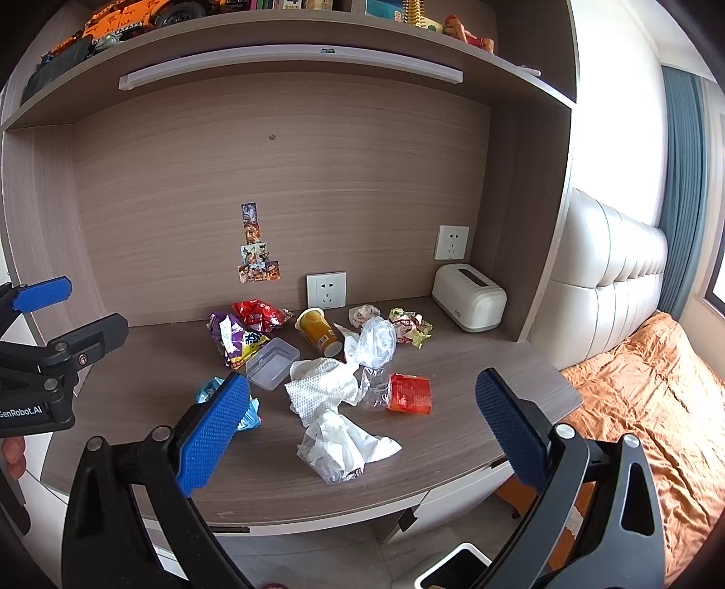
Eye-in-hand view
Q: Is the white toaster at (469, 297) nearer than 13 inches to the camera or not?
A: No.
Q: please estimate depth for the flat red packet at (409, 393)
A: Approximately 14.4 inches.
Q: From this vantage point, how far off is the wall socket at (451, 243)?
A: Approximately 24.9 inches.
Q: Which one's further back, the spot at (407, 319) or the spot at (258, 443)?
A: The spot at (407, 319).
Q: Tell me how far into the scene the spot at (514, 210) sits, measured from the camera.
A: Approximately 19.9 inches.
